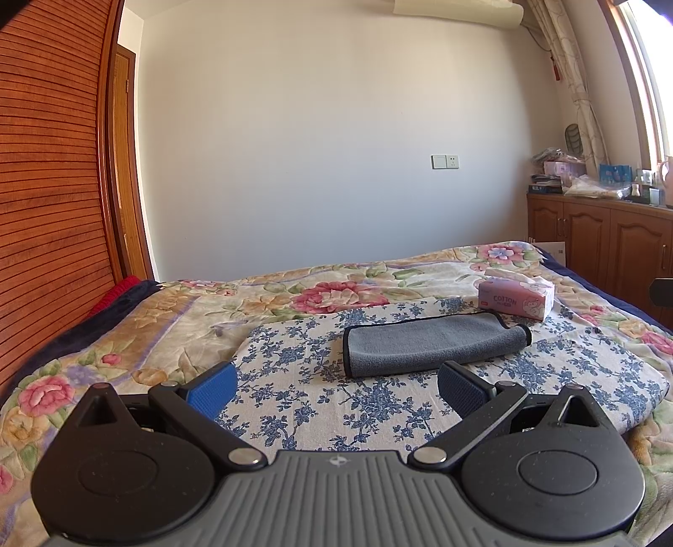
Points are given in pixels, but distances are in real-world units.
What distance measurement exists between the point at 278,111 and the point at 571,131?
1.946 meters

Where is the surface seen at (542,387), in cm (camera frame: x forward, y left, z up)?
(33.9, -27.0, -12.7)

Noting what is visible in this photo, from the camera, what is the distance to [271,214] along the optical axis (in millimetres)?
1790

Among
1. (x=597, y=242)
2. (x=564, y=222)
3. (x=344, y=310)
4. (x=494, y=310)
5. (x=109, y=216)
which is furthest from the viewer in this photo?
(x=564, y=222)

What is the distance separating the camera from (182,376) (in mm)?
517

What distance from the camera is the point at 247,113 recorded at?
5.225 ft

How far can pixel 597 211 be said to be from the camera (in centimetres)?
110.4

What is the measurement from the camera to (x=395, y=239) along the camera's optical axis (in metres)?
1.844

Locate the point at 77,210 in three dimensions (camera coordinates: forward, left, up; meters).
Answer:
(0.652, 0.767, 0.238)

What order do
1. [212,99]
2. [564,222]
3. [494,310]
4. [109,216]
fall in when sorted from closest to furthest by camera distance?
[494,310] → [109,216] → [564,222] → [212,99]

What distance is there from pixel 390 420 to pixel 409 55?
6.573 ft

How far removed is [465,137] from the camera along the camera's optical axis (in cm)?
165.1

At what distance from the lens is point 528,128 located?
160.5 cm

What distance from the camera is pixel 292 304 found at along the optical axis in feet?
2.802

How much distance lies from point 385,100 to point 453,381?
74.25 inches

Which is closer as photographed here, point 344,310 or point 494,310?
point 494,310

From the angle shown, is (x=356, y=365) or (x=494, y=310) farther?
(x=494, y=310)

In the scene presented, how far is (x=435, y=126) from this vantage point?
5.362 ft

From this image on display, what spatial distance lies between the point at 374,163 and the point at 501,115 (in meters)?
0.938

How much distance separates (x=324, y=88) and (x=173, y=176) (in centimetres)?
107.5

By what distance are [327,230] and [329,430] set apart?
1.578m

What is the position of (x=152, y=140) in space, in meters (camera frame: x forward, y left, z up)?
(1.603, 1.222, 0.985)

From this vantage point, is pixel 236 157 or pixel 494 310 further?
pixel 236 157
